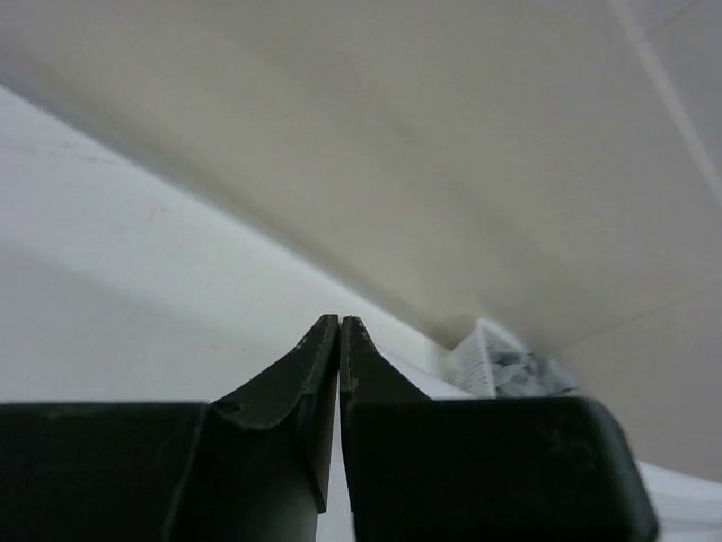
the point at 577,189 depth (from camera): 64 centimetres
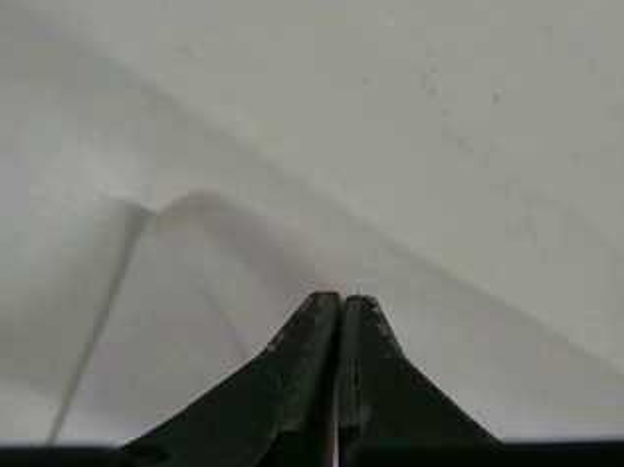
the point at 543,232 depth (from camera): 36 centimetres
